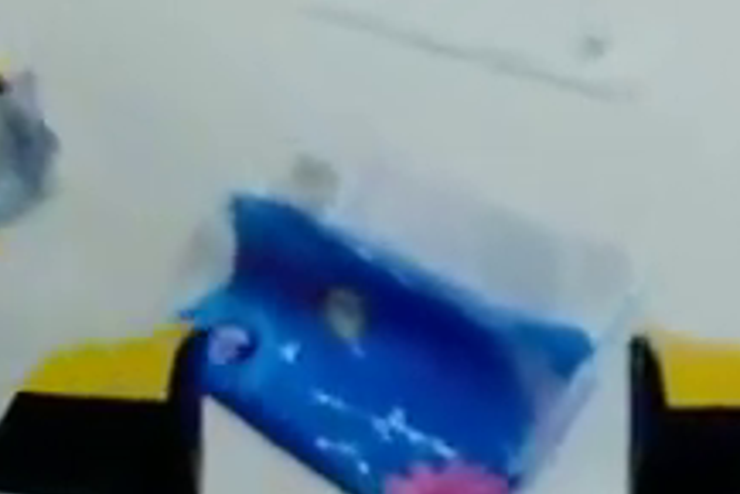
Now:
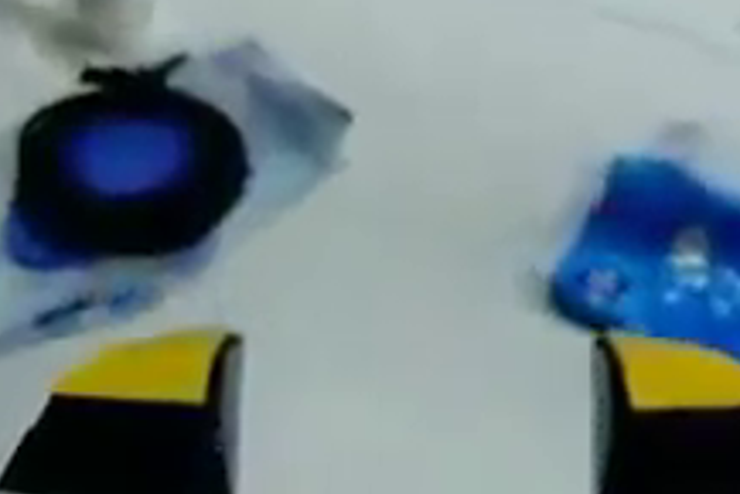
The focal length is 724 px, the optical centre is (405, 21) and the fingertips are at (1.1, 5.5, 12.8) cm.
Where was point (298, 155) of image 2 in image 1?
[18, 181]
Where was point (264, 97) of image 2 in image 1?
[11, 124]
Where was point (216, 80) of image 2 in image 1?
out of view
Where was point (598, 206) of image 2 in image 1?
[232, 251]
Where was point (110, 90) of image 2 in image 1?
out of view
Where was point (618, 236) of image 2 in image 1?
[260, 290]
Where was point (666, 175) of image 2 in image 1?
[292, 223]
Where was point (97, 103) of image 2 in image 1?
out of view
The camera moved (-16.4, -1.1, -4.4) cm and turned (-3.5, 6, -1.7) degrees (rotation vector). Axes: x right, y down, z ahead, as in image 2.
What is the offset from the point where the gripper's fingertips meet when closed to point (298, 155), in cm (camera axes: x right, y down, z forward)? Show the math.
Same point in image 1: (18, 181)
Lens distortion: too large to triangulate
Depth ≈ 32.6 cm
Right of the camera = (x - centre x) × depth / focal length = (298 - 405) × 32.6 / 724 = -4.8 cm
Down from the camera = (y - centre y) × depth / focal length = (155 - 21) × 32.6 / 724 = 6.0 cm
Offset = (right, down, depth) - fingertips = (-4.8, 6.0, 32.6) - (1.1, 5.5, 12.8) = (-5.9, 0.5, 19.8) cm
Between the fingers? no
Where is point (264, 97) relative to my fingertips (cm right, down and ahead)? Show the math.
Same point in image 1: (11, 124)
Lens distortion: too large to triangulate
Depth ≈ 35.0 cm
Right of the camera = (x - centre x) × depth / focal length = (264 - 405) × 35.0 / 724 = -6.8 cm
Down from the camera = (y - centre y) × depth / focal length = (97 - 21) × 35.0 / 724 = 3.7 cm
Offset = (right, down, depth) - fingertips = (-6.8, 3.7, 35.0) - (1.1, 5.5, 12.8) = (-7.9, -1.8, 22.2) cm
Between the fingers? no
